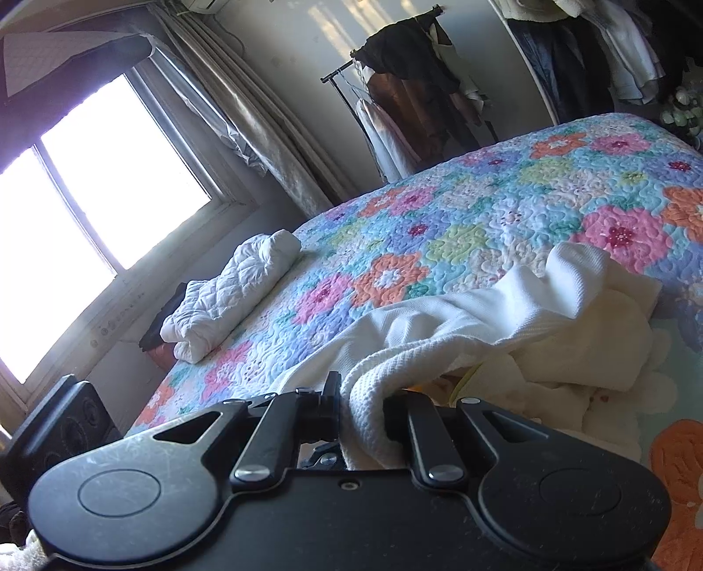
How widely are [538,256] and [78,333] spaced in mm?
1470

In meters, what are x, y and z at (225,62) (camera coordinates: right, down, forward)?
(-0.686, -1.360, 1.364)

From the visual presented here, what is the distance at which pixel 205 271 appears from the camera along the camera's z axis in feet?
4.771

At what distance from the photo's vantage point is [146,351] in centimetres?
114.5

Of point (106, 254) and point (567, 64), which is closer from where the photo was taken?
point (567, 64)

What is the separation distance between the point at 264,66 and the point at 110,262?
53.92 inches

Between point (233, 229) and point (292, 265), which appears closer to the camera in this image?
point (292, 265)

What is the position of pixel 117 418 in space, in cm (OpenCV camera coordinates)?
(-93.5, 45.9, 103.8)

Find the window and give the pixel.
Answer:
[88, 210]

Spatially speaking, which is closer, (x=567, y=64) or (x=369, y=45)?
(x=567, y=64)

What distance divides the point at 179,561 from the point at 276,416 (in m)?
0.049

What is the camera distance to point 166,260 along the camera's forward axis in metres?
1.318

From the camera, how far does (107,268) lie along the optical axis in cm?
114.9

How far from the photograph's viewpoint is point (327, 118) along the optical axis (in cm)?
160.5

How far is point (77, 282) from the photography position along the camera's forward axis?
3.429 feet

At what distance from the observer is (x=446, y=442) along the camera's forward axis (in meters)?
0.067

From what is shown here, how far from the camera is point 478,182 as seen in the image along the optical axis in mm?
719

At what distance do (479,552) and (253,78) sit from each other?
2.012 meters
